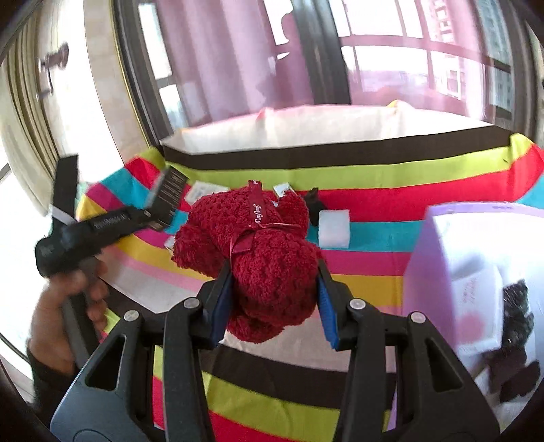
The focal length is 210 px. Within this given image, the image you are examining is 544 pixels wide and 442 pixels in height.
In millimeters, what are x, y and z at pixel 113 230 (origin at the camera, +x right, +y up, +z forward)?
(-151, -14, 154)

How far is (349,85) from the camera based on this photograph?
0.32 metres

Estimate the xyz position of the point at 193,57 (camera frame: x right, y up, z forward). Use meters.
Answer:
(-0.221, 0.431, 0.423)

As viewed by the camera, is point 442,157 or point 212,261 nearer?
point 212,261

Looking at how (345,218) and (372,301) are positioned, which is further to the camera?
(345,218)

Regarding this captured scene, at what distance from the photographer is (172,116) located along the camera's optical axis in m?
0.53

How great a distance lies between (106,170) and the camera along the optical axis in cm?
40.2

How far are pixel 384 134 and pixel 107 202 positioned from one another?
1.735ft

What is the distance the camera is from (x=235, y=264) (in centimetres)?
10.9

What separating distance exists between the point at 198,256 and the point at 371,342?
11.4 cm

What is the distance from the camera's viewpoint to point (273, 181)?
0.41 meters

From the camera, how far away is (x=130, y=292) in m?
0.29

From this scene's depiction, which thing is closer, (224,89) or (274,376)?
(274,376)

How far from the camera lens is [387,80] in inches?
11.93

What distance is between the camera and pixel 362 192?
0.35 metres

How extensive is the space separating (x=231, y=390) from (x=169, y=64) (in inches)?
28.56

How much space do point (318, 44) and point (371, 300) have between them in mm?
401

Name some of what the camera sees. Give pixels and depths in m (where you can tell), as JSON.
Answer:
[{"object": "purple bin", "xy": [474, 268]}, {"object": "white foam block", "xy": [335, 228], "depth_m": 0.289}]
